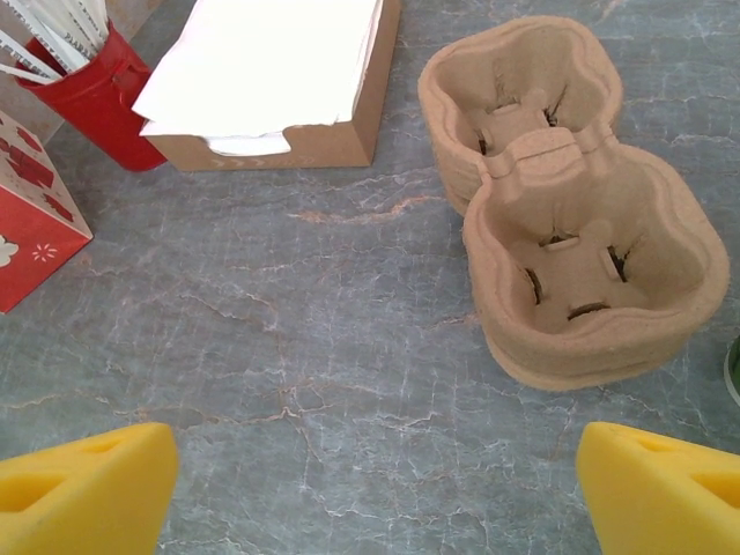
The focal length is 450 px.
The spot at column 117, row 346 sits 0.388 m from the camera.
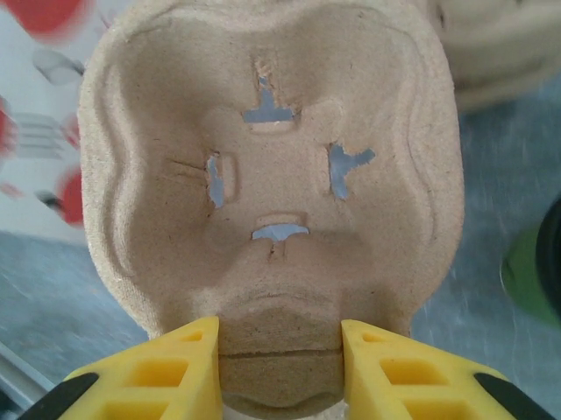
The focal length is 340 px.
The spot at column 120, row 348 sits 0.304 m from the camera.
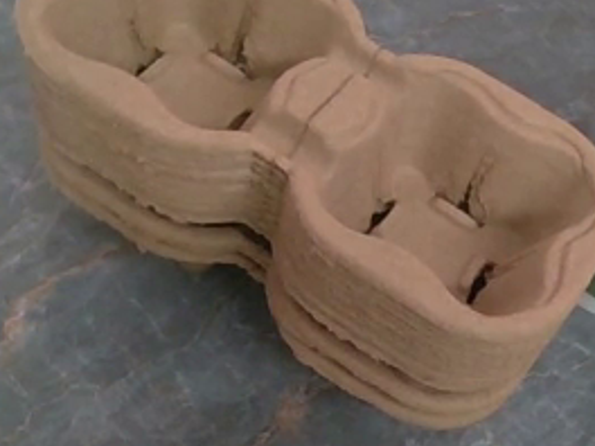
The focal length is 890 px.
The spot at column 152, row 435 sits 0.339 m from the camera.
